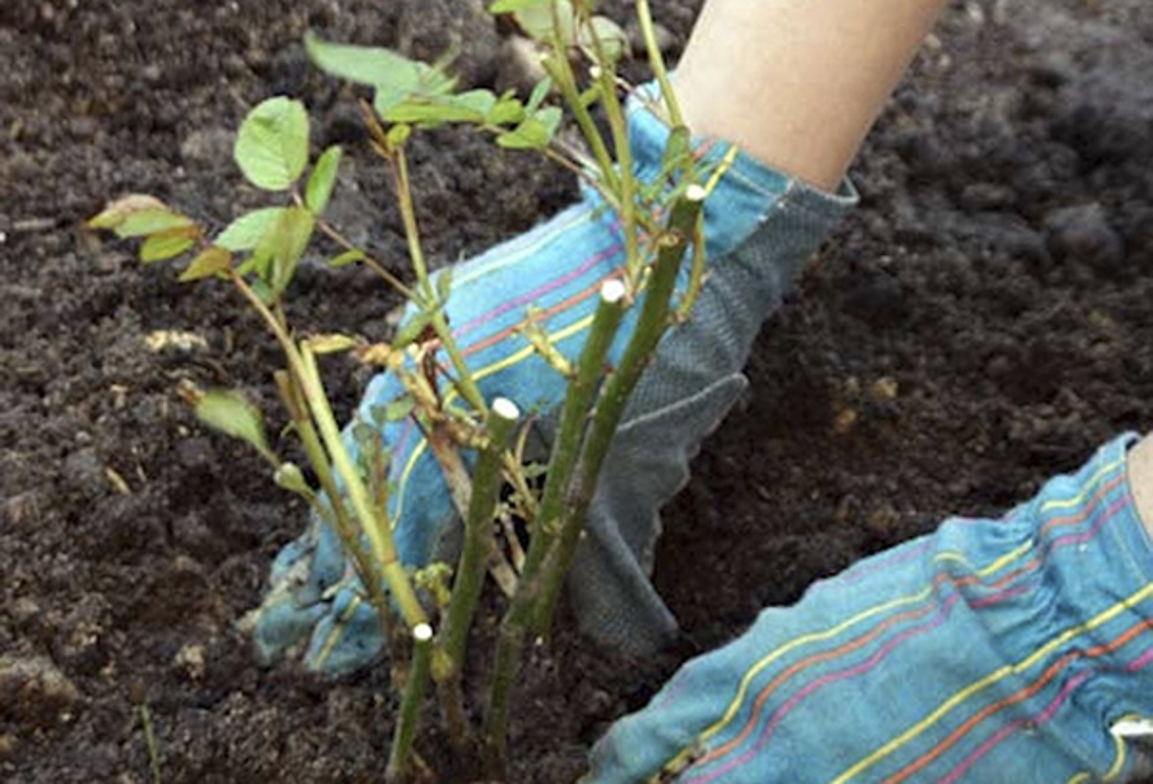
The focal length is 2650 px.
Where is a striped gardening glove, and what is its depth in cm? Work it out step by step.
Location: (508, 367)
Edges: (312, 667), (790, 183)
Span in the image = sqrt((790 - 312)^2 + (667 - 183)^2) = 680 px
True span ≈ 23.2 cm
Distance = focal length * true span / span in the image = 2650 * 23.2 / 680 = 90.4 cm
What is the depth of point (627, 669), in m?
0.908
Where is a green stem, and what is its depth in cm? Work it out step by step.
Location: (546, 515)
Edges: (492, 773), (612, 281)
Span in the image = sqrt((612 - 492)^2 + (773 - 281)^2) = 506 px
True span ≈ 13.9 cm
Distance = focal length * true span / span in the image = 2650 * 13.9 / 506 = 72.8 cm
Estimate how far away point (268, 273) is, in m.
0.711
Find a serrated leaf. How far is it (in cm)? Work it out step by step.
Location: (377, 68)
Edges: (304, 47), (452, 87)
Span in the image = sqrt((452 - 304)^2 + (87 - 47)^2) = 153 px
True span ≈ 3.8 cm
Distance = focal length * true span / span in the image = 2650 * 3.8 / 153 = 65.8 cm
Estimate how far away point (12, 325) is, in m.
0.948
